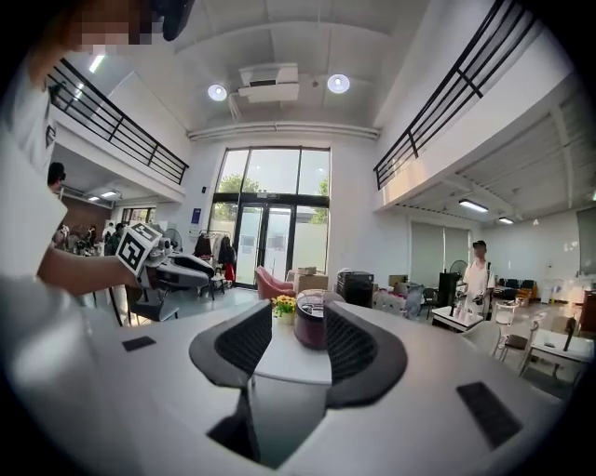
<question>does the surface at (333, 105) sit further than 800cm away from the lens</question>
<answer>Nope</answer>
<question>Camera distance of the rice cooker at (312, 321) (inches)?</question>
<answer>Its depth is about 21in.</answer>
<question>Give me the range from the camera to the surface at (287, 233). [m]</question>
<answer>3.80m.</answer>
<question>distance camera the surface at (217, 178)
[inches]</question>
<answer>The depth is 159in.</answer>
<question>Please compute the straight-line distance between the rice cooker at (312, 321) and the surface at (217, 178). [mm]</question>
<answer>Close to 4904mm.</answer>
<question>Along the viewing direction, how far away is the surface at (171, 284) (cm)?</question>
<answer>The surface at (171, 284) sits about 19cm away.</answer>
